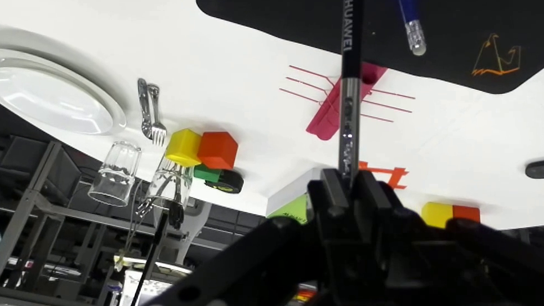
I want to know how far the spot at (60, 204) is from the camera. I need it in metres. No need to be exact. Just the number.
3.3
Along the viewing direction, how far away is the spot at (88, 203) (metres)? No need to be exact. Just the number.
3.5
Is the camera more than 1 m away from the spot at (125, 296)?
yes
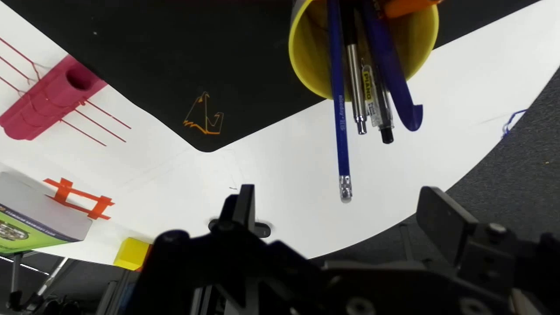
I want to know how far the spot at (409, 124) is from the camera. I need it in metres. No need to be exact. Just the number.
0.2
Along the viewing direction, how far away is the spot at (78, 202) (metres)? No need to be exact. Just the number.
0.6
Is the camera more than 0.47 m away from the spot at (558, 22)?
no
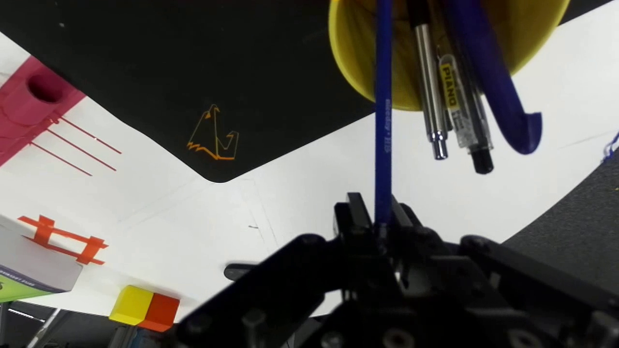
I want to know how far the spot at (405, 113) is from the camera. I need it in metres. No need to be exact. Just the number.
0.3
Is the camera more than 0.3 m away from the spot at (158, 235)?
yes
